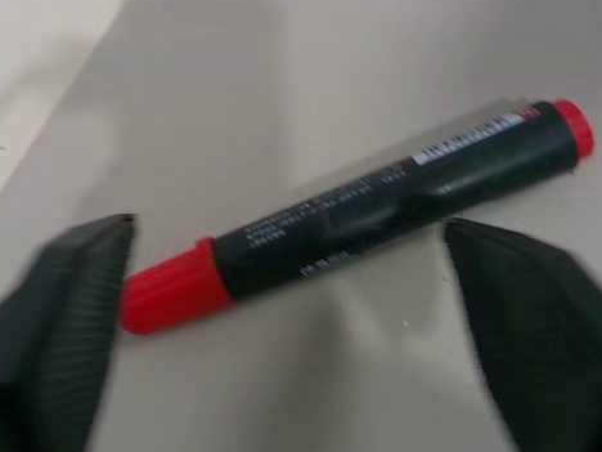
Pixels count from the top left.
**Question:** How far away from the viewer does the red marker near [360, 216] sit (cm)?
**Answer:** 12.0

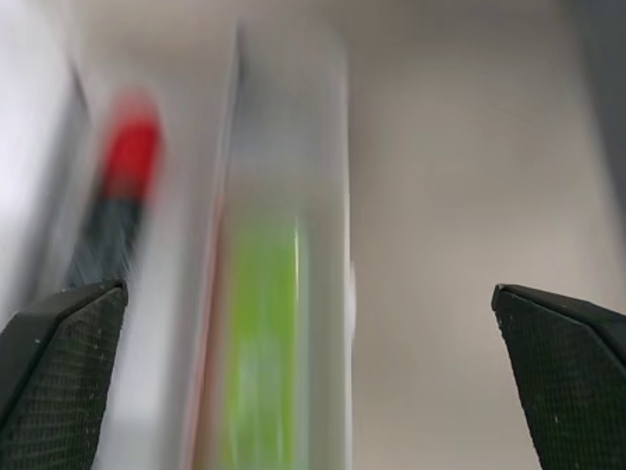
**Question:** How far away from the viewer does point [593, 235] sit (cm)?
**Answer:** 19.9

